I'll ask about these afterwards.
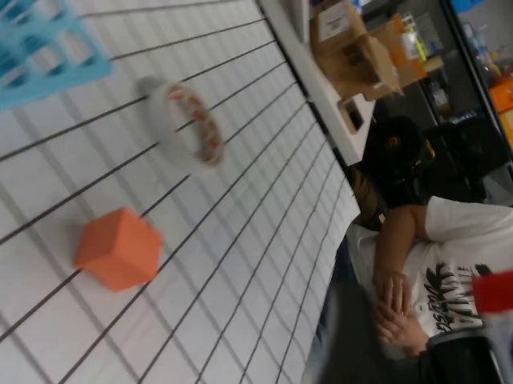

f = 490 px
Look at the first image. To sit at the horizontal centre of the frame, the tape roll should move right.
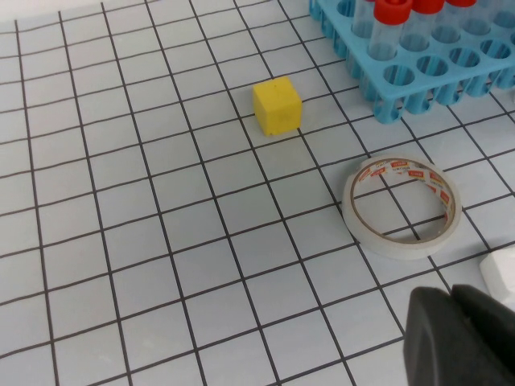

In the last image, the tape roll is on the right.
